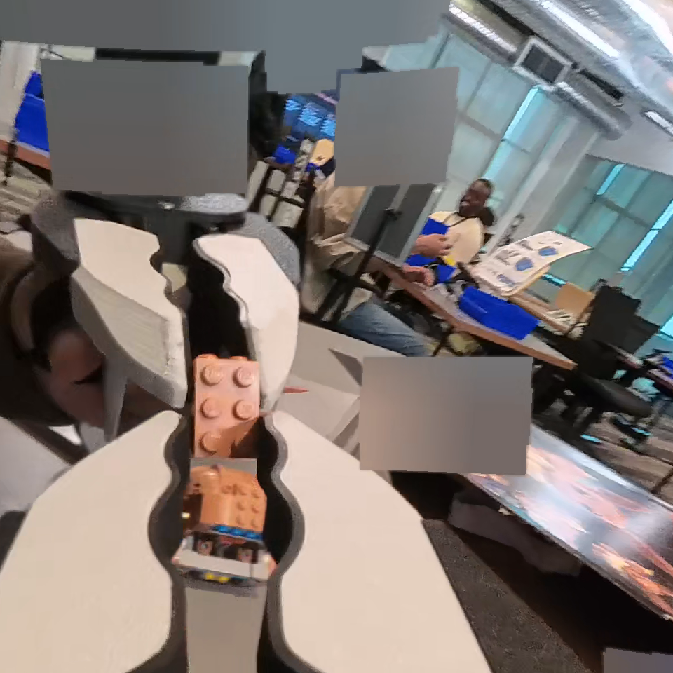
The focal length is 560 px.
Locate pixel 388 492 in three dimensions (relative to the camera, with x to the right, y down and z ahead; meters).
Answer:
(0.009, 0.029, 0.102)

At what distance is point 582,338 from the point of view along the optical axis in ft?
13.34

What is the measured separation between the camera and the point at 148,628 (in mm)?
65

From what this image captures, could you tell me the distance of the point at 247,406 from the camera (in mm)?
133

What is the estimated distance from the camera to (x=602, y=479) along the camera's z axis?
0.55m

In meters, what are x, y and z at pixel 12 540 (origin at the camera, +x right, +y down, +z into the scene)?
(-0.050, 0.031, 0.075)

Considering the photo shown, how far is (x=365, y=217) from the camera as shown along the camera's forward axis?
2219 millimetres

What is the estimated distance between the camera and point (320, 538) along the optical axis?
0.09 m

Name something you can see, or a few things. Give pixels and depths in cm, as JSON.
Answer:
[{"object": "larger studded orange brick assembly", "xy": [225, 483], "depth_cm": 27.5}]

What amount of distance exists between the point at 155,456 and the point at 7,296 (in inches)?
7.48

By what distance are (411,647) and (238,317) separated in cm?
11.4

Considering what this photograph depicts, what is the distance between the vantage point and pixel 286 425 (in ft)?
0.39

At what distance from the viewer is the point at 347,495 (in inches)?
3.88
